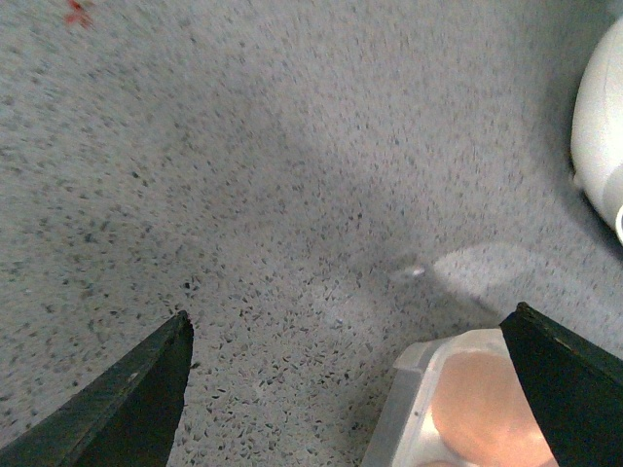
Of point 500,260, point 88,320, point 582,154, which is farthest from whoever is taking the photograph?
point 582,154

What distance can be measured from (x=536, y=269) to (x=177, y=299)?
0.679 ft

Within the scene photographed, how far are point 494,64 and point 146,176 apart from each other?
0.26m

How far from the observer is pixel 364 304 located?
187 mm

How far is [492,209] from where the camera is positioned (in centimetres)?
23.7

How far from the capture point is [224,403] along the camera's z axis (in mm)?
151

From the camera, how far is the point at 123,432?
0.07 metres

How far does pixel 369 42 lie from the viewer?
0.807ft

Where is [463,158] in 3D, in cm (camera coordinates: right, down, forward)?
(9.6, -5.1, 24.3)

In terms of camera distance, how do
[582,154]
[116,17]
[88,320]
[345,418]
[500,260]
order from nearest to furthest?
[88,320]
[345,418]
[116,17]
[500,260]
[582,154]

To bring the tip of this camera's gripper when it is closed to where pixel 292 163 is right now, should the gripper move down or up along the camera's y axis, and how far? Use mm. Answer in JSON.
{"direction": "up", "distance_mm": 60}

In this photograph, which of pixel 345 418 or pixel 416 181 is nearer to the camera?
pixel 345 418

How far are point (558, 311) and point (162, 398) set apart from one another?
235mm

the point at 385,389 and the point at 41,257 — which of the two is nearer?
the point at 41,257

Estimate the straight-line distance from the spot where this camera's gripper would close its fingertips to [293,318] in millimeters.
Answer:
74

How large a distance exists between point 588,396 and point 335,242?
12.9cm

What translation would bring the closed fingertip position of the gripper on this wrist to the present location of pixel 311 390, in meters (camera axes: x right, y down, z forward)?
(-0.009, 0.043, 0.063)

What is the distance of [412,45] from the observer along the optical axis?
26.0 cm

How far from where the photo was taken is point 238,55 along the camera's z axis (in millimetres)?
207

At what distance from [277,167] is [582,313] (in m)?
0.21

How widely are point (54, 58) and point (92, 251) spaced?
3.62 inches

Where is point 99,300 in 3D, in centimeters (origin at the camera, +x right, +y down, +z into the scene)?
(-8.1, 2.3, 14.7)

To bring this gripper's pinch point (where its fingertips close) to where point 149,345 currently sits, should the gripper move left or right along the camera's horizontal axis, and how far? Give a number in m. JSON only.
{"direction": "left", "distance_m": 0.043}

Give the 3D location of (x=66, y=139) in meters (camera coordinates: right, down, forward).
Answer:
(-0.103, -0.042, 0.162)

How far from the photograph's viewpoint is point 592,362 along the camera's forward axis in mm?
76

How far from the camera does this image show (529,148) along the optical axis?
0.873ft

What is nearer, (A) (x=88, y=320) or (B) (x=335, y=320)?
(A) (x=88, y=320)
